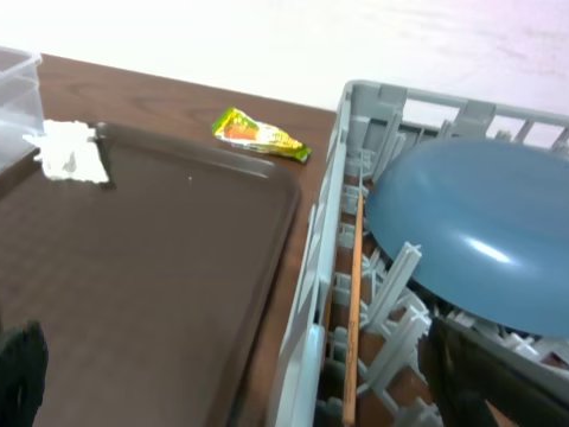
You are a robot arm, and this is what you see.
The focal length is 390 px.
I need the approach-axis distance from the fingertips to the large blue bowl at pixel x=500, y=208. Around 17.2 cm.
How far away does the chopstick at pixel x=353, y=327 sit from the point where this was shot? Around 27.4 cm.
Does reaching the chopstick at pixel x=353, y=327 mean moving the hand left or right? Right.
From the wrist camera view, is the large blue bowl at pixel x=500, y=208 on the gripper's left side? No.
